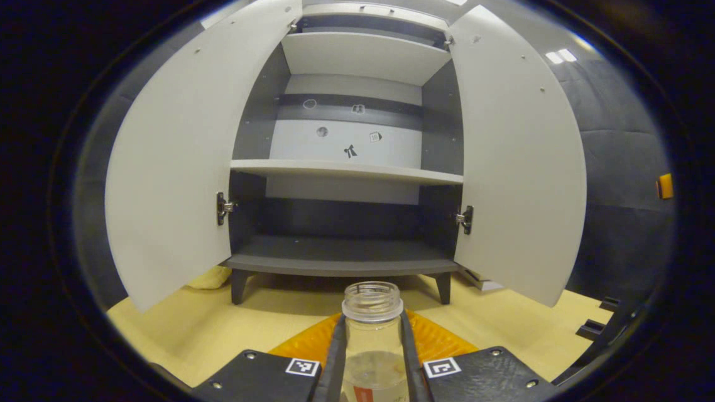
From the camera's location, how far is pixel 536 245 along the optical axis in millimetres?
185

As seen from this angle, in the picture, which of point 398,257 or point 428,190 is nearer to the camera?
point 398,257

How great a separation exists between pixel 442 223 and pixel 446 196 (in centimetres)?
8.0

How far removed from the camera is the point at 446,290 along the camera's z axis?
0.39 meters

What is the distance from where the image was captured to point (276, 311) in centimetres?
34.3

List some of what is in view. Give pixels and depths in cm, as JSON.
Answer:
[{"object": "cabinet", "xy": [345, 172], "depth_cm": 38.0}, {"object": "bottle", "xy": [372, 355], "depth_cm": 8.1}]

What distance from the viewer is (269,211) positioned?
1.888ft

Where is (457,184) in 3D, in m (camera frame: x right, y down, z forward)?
(0.221, -0.043, 0.406)

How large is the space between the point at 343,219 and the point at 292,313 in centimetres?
35.0

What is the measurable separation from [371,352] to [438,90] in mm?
691

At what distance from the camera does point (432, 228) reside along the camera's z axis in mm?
516

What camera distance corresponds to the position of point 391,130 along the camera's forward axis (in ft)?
2.10

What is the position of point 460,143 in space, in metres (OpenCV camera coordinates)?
(0.235, -0.156, 0.407)

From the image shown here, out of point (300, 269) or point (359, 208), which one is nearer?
point (300, 269)

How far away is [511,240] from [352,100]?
649mm

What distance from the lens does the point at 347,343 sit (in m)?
0.09

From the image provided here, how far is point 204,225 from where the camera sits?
0.777ft

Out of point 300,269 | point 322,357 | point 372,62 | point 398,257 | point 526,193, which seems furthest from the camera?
point 372,62
